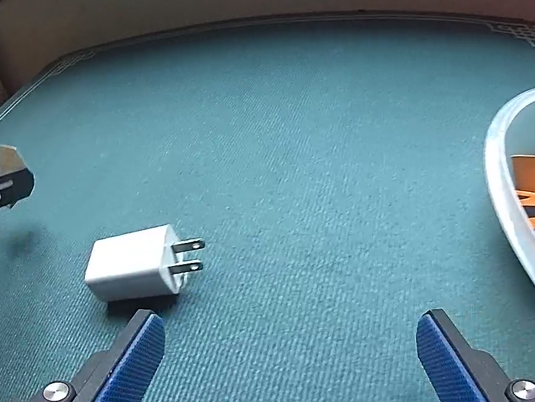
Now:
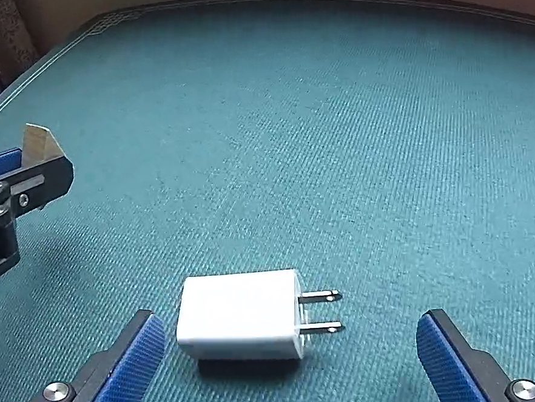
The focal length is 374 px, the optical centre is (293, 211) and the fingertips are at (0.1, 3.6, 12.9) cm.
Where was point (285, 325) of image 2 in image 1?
[155, 262]
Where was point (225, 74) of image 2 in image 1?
[164, 95]
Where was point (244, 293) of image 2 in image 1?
[132, 245]
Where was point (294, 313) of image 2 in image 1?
[166, 256]
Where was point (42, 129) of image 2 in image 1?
[11, 149]
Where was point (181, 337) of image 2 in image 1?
[87, 280]
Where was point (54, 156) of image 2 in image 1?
[20, 168]
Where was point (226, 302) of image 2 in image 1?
[119, 252]
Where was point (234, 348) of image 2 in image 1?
[124, 286]
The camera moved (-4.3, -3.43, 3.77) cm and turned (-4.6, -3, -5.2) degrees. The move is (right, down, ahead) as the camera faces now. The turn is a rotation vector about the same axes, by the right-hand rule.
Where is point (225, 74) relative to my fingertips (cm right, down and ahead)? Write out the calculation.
Same point in image 1: (164, 95)
Lens distortion: too large to triangulate
Depth by eye ≈ 27.9 cm
Right of the camera ≈ -5.4 cm
Down from the camera ≈ -10.9 cm
From the fingertips = (right, down, depth) - fingertips = (-5.4, -10.9, 27.9) - (0.1, 3.6, 12.9) = (-5.5, -14.5, 15.0) cm
Would the fingertips close on that exact spot? no
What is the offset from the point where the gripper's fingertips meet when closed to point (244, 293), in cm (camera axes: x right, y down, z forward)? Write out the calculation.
Same point in image 1: (132, 245)
Lens distortion: large, but it mostly cancels out here
Corrected for the turn = (132, 245) rotated by (4.6, 3, 5.2) degrees = (154, 201)
Parallax in y = 201 - 293 = -92 px
Pixels from centre = 201 - 211 = -10 px
Depth = (focal length · move down - pixels from centre · move ahead) / parallax = (374 · (-3.43) - (-10) · 3.77) / (-92) = (-1282.82 - (-37.7)) / (-92) = -1245.12 / (-92) = 13.5 cm
Right of the camera = (x - centre x) · depth / focal length = (244 - 293) · 13.5 / 374 = -1.8 cm
Down from the camera = (y - centre y) · depth / focal length = (293 - 211) · 13.5 / 374 = 3.0 cm
From the fingertips = (right, down, depth) - fingertips = (-1.8, 3.0, 13.5) - (0.1, 3.6, 12.9) = (-1.9, -0.6, 0.6) cm
Would the fingertips close on that exact spot? maybe
